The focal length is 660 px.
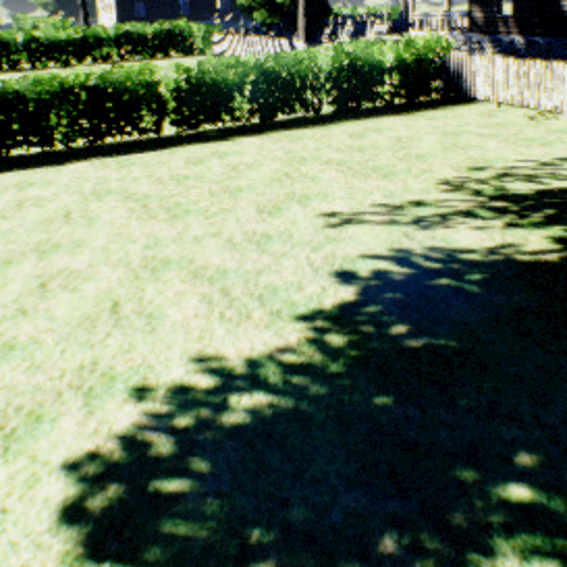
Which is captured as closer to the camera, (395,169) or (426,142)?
(395,169)

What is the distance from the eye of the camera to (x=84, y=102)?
1521cm

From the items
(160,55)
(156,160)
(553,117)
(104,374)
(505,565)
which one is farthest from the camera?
(160,55)

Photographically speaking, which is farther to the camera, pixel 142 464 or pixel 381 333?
pixel 381 333

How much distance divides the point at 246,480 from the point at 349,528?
860mm

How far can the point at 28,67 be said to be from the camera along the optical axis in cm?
3841

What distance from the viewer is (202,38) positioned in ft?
135

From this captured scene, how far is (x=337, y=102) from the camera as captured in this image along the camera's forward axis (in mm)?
18207

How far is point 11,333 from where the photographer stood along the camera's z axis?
7459 mm

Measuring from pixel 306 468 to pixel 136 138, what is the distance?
13333 mm

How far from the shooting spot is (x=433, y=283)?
25.6ft

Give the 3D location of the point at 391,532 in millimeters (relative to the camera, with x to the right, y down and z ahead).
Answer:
(701, 1523, 4559)

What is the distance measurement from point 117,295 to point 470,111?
42.0ft

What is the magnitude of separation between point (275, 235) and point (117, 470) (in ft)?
16.0

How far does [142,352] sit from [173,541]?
2.51m

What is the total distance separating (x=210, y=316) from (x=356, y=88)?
41.7ft

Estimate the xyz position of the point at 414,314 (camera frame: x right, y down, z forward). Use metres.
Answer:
(1.40, 0.28, 7.15)

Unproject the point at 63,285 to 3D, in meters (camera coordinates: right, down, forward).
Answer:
(-2.69, -0.04, 8.52)

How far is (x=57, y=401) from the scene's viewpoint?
6210 millimetres

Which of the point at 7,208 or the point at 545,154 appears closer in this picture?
the point at 7,208

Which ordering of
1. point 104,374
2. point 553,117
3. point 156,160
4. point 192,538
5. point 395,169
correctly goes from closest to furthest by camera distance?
1. point 192,538
2. point 104,374
3. point 395,169
4. point 156,160
5. point 553,117

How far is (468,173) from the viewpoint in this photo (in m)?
11.9

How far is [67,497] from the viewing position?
5.12 m
